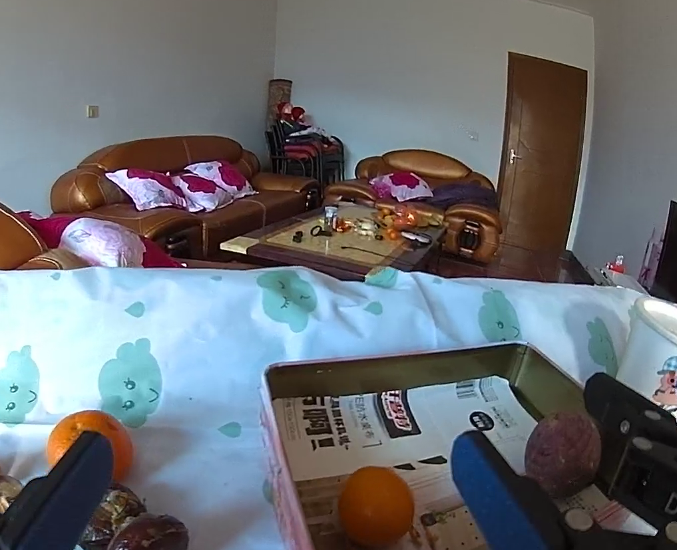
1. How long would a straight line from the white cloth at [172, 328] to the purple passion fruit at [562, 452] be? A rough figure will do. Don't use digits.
two hundred fifty-three millimetres
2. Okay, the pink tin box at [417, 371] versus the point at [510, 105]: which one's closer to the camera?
the pink tin box at [417, 371]
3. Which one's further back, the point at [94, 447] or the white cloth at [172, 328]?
the white cloth at [172, 328]
